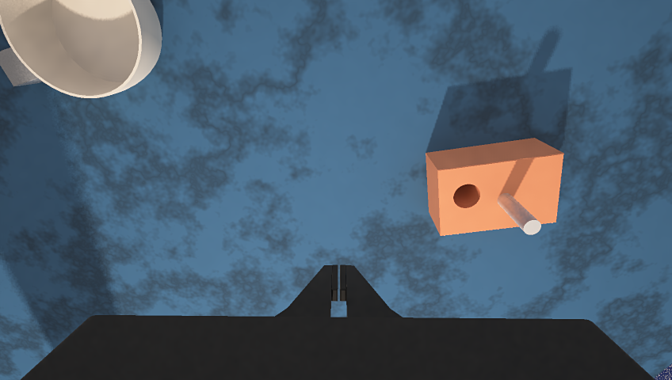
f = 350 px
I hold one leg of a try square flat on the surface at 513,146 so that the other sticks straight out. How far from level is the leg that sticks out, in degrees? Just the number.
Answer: 0
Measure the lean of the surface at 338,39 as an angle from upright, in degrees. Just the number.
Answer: 90
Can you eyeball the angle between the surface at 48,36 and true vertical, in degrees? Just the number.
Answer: 14
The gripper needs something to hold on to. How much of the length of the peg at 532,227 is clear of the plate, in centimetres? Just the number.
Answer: 3.7
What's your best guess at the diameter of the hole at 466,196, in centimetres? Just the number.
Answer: 1.8
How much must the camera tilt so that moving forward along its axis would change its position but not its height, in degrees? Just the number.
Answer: 66
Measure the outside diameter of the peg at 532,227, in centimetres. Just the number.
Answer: 1.0
